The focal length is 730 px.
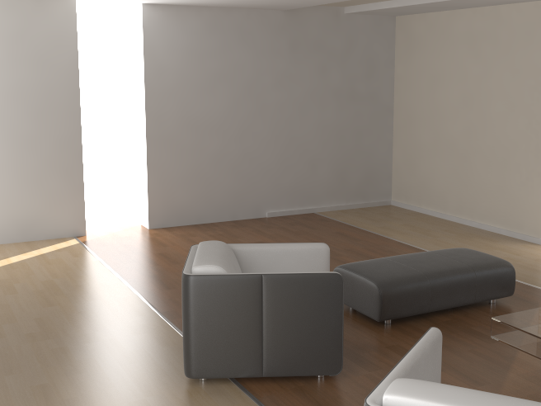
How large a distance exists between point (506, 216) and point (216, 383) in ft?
15.8

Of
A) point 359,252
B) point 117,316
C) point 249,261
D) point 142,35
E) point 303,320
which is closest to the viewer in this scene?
point 303,320

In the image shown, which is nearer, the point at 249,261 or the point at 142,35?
the point at 249,261

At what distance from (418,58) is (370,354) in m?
5.42

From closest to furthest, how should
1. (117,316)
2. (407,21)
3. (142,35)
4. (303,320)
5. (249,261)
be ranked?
(303,320)
(249,261)
(117,316)
(142,35)
(407,21)

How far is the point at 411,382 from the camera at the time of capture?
8.36 ft

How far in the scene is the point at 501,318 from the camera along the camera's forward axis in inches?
174

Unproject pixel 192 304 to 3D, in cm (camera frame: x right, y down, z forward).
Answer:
(-43, 56, 412)

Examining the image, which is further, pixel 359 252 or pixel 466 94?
pixel 466 94

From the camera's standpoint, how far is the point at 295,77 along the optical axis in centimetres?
897

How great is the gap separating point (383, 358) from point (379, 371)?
0.21 m

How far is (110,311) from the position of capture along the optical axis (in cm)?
556

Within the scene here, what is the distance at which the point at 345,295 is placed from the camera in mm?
5452

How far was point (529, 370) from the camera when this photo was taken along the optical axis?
14.4ft

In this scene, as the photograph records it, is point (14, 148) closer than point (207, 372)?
No

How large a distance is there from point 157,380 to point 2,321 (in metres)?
1.65

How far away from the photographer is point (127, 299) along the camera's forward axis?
5.86 meters

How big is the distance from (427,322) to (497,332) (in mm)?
891

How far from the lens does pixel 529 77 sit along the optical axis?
7528 millimetres

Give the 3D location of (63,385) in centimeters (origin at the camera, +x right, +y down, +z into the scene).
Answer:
(-118, 104, 426)

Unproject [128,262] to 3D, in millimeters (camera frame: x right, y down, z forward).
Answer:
(-1334, 561, 6964)

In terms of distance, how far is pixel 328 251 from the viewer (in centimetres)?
483

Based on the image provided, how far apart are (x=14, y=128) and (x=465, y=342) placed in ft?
16.7
